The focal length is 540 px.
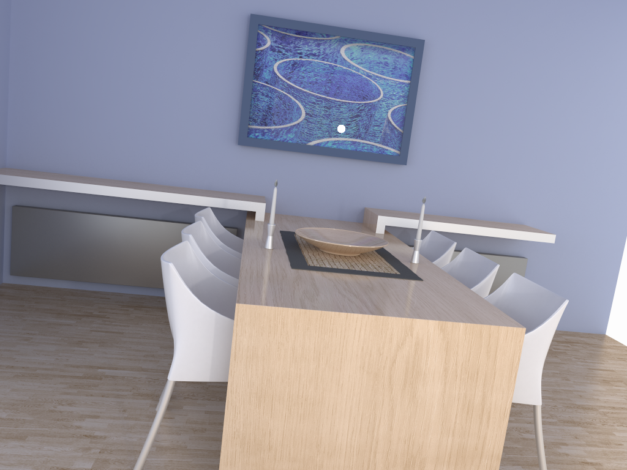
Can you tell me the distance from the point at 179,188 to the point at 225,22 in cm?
121

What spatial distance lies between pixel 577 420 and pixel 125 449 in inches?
88.7

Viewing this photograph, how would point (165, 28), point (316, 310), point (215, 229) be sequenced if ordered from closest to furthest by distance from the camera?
point (316, 310) → point (215, 229) → point (165, 28)

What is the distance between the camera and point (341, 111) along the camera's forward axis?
3.93 m

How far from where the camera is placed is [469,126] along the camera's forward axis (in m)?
4.12

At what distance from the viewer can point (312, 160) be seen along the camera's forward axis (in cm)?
404

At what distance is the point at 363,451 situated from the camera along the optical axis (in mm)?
1901

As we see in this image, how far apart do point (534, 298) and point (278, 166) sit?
2.20 metres

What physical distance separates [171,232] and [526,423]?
2615mm

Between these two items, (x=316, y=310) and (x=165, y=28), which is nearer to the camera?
(x=316, y=310)

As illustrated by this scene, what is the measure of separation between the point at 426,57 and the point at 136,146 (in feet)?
7.24

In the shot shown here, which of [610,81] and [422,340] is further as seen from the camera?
[610,81]

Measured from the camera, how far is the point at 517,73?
13.4 ft

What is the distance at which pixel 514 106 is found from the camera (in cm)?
413

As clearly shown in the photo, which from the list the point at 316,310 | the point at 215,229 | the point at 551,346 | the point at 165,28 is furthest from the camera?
the point at 551,346

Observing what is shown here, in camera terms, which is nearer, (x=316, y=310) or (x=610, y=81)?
(x=316, y=310)

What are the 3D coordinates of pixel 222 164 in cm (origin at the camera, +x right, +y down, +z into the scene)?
(-67, -51, 397)

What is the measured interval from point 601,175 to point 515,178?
2.33 feet

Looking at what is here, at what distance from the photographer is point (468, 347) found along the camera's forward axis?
6.15 ft

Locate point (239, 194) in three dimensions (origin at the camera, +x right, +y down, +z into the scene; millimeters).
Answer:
(-533, -290, 3924)

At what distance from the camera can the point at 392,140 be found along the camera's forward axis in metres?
4.01

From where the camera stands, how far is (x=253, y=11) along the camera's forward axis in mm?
3816

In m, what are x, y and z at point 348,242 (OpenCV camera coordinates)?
(0.19, 0.04, 3.00)
